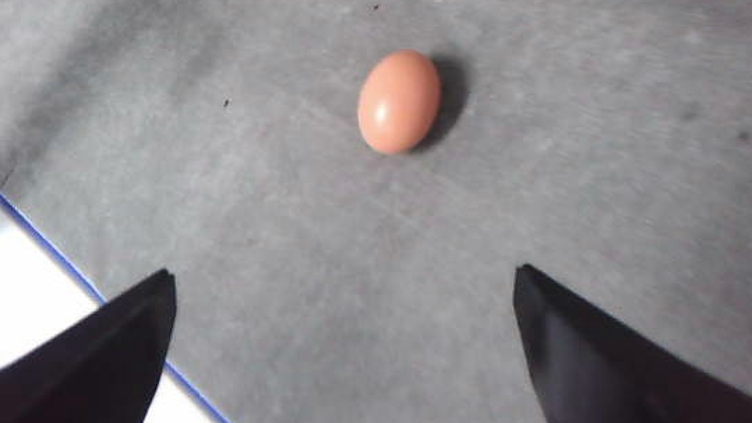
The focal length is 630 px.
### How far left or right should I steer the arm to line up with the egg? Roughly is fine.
Right by 29 mm.

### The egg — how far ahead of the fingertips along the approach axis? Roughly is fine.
214 mm.

